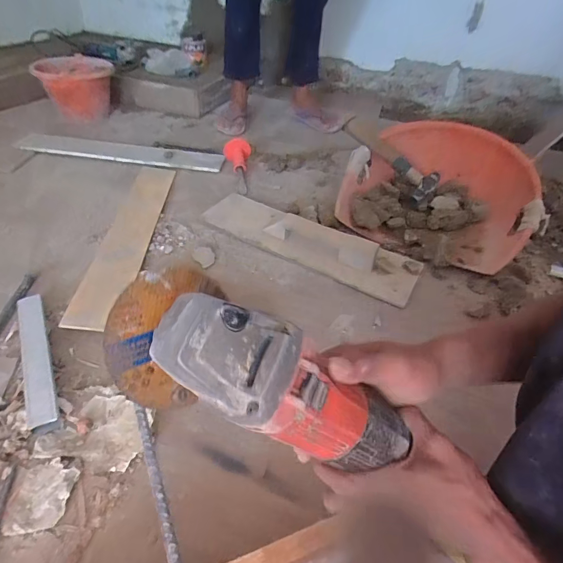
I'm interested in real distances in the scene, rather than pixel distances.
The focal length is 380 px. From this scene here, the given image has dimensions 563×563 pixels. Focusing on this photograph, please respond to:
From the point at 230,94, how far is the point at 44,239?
86.4cm

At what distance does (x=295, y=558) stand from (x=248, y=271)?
0.512 meters

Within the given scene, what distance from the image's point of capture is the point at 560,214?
3.419ft

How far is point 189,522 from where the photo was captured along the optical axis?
0.441m

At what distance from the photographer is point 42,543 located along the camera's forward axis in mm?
416

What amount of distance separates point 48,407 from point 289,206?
68.1 centimetres

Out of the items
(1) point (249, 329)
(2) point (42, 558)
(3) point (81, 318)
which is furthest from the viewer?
(3) point (81, 318)

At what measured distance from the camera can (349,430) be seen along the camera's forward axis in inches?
10.05

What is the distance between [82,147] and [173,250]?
0.551m

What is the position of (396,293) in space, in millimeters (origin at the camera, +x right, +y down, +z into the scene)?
(234, 24, 771)

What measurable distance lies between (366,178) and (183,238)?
509 mm

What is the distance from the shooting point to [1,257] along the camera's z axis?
2.573ft

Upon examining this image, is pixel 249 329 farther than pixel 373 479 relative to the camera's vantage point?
No

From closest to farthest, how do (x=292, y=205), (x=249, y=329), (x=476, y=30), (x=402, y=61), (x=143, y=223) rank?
1. (x=249, y=329)
2. (x=143, y=223)
3. (x=292, y=205)
4. (x=476, y=30)
5. (x=402, y=61)

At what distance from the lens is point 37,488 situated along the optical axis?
0.452 metres

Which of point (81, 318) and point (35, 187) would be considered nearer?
point (81, 318)

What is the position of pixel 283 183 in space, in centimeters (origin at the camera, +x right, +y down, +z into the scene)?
(0.7, -27.8, 108.6)

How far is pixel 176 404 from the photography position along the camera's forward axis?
253mm

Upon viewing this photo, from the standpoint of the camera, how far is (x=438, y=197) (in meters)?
0.975

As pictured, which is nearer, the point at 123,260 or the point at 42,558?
the point at 42,558

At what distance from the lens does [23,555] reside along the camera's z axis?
0.408 meters

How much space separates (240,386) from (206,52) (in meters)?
1.600

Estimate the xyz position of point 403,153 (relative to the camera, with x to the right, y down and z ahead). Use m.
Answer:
(0.328, -0.346, 1.029)
